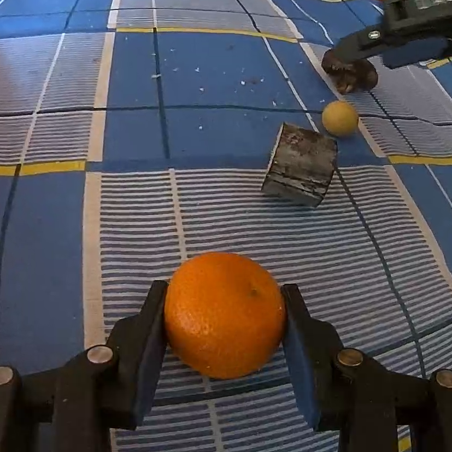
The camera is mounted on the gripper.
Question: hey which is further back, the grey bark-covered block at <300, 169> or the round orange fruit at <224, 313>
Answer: grey bark-covered block

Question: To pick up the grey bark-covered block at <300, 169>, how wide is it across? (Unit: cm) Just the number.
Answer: 3

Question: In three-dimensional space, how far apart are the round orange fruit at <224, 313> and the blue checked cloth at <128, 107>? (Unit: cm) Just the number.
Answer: 14

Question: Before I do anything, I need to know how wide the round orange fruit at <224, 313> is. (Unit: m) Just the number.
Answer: 0.04

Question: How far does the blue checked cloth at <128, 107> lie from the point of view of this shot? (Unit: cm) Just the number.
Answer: 19

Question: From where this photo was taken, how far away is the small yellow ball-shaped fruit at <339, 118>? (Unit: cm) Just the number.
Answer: 19

